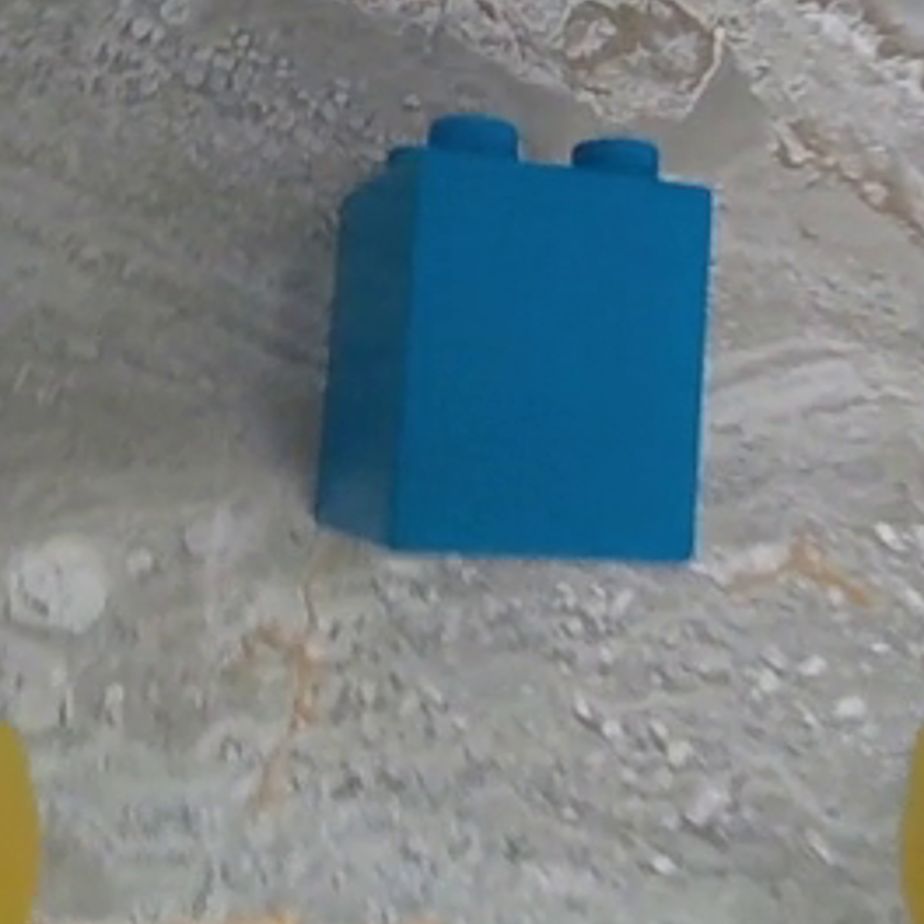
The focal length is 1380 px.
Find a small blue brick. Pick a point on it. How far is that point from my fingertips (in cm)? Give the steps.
Where the fingertips would meet: pixel (466, 798), depth ≈ 9.3 cm
Small blue brick: pixel (523, 351), depth ≈ 13.3 cm
Forward = object depth − fingertip depth = 13.3 − 9.3 = 4.0 cm
Right of the fingertips ≈ 0.6 cm
Down from the fingertips ≈ -2.8 cm
Total distance = √(forward² + right² + down²) = √(4.0² + 0.6² + (-2.8)²) = 4.9 cm
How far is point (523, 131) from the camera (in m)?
0.169
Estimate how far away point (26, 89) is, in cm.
15.2
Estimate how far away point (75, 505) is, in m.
0.149
